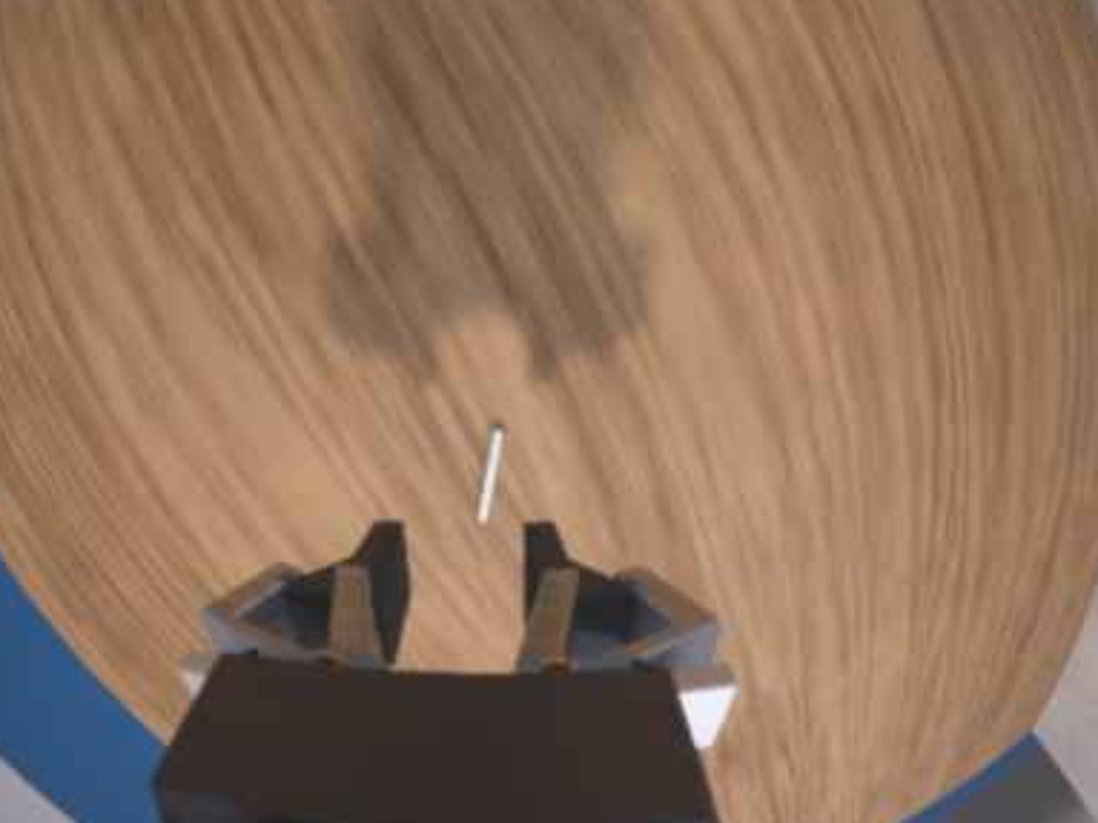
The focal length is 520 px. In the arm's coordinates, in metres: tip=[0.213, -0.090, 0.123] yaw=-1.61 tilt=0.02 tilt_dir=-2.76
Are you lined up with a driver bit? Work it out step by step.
Driver bit: pixel (491, 474)
Where the gripper would land: (476, 448)
Error right in the picture ≈ 0.005 m
Error up in the picture ≈ -0.009 m
Picture right, in the arm's axes = (cos(yaw), sin(yaw)) = (cos(-1.61), sin(-1.61)) = (-0.039, -0.999)
Picture up, in the arm's axes = (-sin(yaw), cos(yaw)) = (0.999, -0.039)
Move = error right × picture right + error up × picture up = 0.005 × (-0.039, -0.999) + (-0.009) × (0.999, -0.039) = (-0.009, -0.005) m
Goal = tip + move = (0.213, -0.090) + (-0.009, -0.005) = (0.204, -0.095) m
Length of the move = √((-0.009)² + (-0.005)²) = 0.010 m
Lined up (within 0.02 m)? 0.010 < 0.02, so yes
